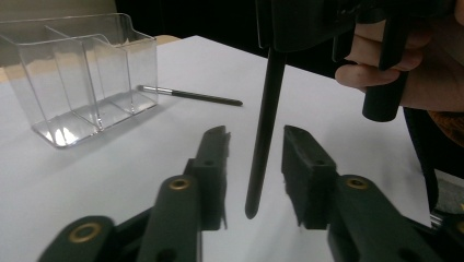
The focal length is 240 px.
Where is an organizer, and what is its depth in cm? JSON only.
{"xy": [78, 60], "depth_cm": 20.1}
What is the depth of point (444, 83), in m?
0.177
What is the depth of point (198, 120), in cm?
29.9
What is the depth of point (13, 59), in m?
0.180
